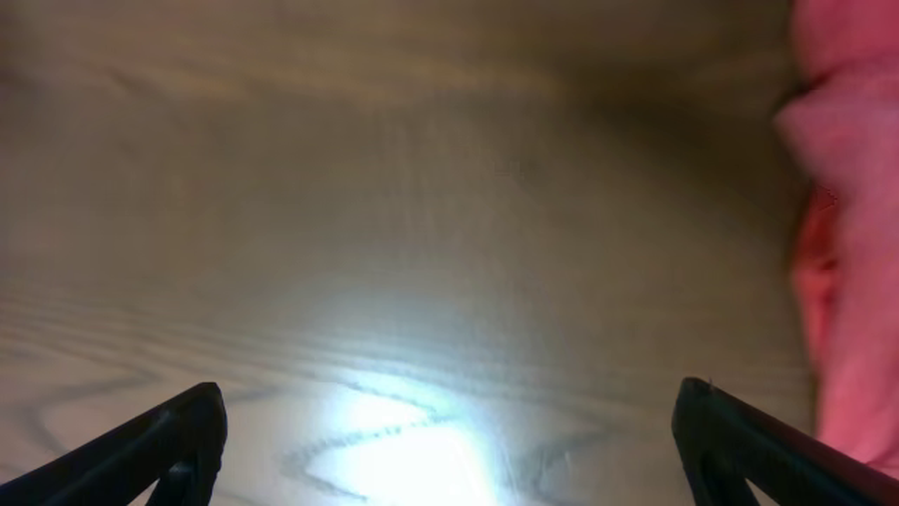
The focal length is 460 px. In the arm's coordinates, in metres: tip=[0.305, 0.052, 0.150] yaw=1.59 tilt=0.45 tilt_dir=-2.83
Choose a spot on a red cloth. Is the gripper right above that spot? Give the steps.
Red cloth: at (837, 124)
Spot straight below the gripper: (487, 313)
Error right in the picture ≈ 0.168 m
Error up in the picture ≈ 0.096 m
Picture right, in the arm's axes = (cos(yaw), sin(yaw)) = (cos(1.59), sin(1.59)) = (-0.019, 1.000)
Picture up, in the arm's axes = (-sin(yaw), cos(yaw)) = (-1.000, -0.019)
Move = error right × picture right + error up × picture up = 0.168 × (-0.019, 1.000) + 0.096 × (-1.000, -0.019) = (-0.099, 0.166) m
New position = tip + move = (0.305, 0.052) + (-0.099, 0.166) = (0.206, 0.218) m
Distance to move = √((-0.099)² + 0.166²) = 0.193 m
Lined up (within 0.02 m)? 0.193 ≥ 0.02, so no
